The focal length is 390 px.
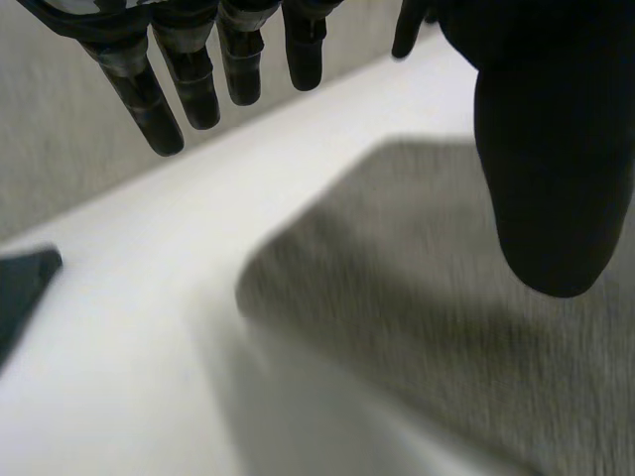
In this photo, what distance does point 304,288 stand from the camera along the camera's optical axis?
0.852 feet

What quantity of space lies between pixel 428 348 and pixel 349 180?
203mm

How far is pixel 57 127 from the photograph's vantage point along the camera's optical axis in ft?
1.90

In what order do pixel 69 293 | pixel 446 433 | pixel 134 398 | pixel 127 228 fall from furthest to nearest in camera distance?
pixel 127 228, pixel 69 293, pixel 134 398, pixel 446 433

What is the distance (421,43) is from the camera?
32.25 inches

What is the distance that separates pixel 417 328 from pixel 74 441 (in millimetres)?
198

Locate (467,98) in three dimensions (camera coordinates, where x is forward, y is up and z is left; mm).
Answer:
(446, 165, -172)

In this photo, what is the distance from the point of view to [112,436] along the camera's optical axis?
209 millimetres

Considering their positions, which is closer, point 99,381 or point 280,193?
point 99,381

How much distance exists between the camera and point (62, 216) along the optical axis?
0.62 m

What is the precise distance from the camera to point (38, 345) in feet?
1.00

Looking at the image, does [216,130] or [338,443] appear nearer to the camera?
[338,443]

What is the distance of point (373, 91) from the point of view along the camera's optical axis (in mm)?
610

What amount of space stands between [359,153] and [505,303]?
0.25 m

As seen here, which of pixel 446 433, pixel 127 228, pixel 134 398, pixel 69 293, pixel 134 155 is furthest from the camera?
pixel 134 155

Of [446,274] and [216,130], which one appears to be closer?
[446,274]

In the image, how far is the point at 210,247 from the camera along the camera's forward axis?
1.135ft

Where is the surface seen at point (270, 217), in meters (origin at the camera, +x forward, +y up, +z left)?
(0.356, 0.022, 0.044)

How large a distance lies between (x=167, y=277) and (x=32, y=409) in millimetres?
125

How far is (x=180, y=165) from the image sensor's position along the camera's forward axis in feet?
2.07

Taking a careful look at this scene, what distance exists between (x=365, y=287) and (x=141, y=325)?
16.7 centimetres

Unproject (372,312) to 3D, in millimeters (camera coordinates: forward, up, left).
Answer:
(225, -41, -31)

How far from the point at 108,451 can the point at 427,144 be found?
1.131ft
